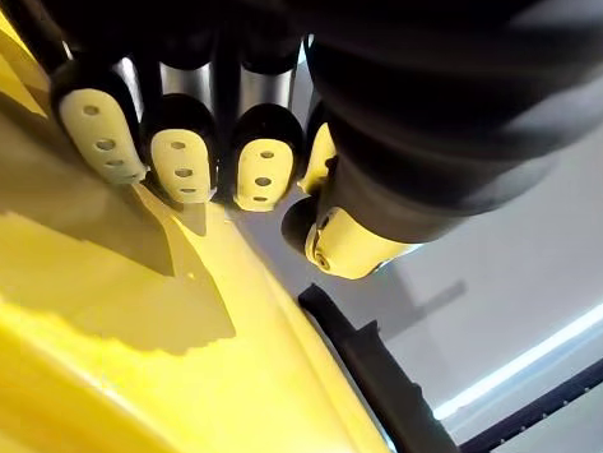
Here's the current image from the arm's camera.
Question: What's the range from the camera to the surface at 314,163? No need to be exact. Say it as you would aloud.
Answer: twelve centimetres

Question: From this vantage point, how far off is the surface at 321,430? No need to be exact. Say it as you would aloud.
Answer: fourteen centimetres

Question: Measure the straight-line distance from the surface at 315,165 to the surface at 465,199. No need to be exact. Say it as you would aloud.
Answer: five centimetres

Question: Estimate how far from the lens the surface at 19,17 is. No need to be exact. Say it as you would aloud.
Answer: twelve centimetres

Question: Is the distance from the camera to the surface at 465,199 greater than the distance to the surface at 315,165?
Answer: no

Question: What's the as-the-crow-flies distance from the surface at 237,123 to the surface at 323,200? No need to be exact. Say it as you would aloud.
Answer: four centimetres

